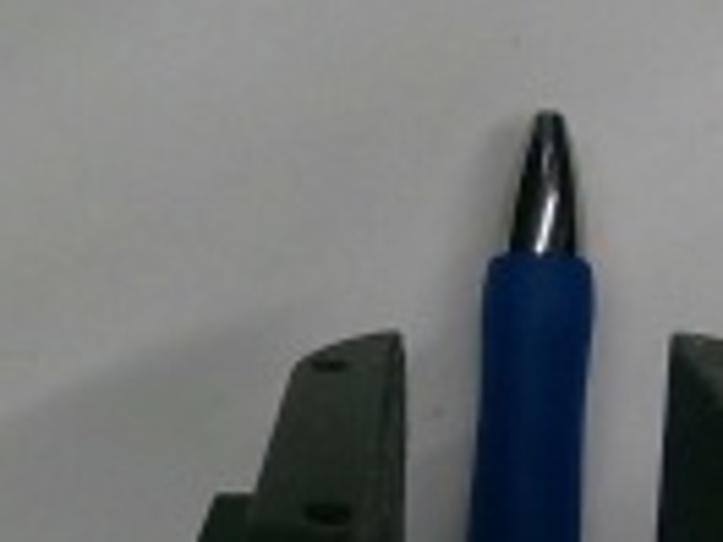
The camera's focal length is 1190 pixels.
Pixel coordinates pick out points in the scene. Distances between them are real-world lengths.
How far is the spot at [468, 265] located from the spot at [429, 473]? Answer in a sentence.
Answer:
As the crow flies, the spot at [468, 265] to the spot at [429, 473] is 2.3 cm.
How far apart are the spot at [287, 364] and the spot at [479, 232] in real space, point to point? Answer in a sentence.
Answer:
Between the spot at [287, 364] and the spot at [479, 232], the distance is 2.5 cm.
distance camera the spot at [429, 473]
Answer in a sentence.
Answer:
From where the picture was taken, the spot at [429, 473] is about 12.4 cm away.
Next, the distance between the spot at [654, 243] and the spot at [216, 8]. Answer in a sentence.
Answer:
The distance separating the spot at [654, 243] and the spot at [216, 8] is roughly 5.4 cm.
